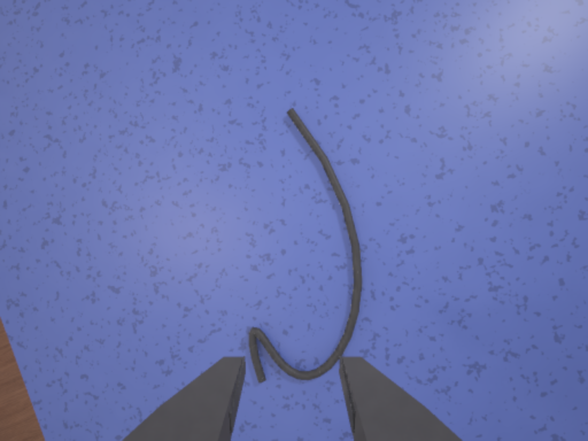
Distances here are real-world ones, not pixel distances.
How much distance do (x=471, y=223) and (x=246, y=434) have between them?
229mm

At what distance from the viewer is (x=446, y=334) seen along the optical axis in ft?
0.728

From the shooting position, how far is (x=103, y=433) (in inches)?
9.92

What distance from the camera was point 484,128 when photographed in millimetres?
223

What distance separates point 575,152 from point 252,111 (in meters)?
0.232

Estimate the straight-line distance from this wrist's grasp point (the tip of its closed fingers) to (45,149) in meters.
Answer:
0.291

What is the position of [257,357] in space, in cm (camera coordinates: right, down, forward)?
(-2.7, 10.2, 23.3)

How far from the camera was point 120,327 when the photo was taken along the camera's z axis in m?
0.253

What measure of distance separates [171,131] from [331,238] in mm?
154

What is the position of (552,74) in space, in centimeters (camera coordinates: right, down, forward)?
(18.1, -10.2, 21.9)

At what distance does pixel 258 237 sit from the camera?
0.792 feet

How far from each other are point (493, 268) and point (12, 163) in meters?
0.397

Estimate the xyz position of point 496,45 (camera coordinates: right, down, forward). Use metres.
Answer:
(0.145, -0.126, 0.224)

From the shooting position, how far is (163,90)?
0.839 feet

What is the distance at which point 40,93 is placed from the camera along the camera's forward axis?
0.270 metres

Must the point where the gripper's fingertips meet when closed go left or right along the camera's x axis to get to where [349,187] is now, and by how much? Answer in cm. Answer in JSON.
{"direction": "right", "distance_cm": 4.2}

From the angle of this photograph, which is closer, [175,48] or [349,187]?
[349,187]

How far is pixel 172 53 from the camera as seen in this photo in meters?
0.256

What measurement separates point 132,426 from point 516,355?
11.52 inches

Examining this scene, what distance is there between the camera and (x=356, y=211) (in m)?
0.233

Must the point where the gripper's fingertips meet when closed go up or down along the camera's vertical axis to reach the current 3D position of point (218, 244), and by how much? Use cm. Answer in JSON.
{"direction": "up", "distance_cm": 2.7}

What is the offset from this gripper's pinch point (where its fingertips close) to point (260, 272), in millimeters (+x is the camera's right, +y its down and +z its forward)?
(-26, -5, 142)

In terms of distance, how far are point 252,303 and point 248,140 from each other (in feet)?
0.416

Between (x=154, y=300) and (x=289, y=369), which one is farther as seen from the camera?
(x=154, y=300)
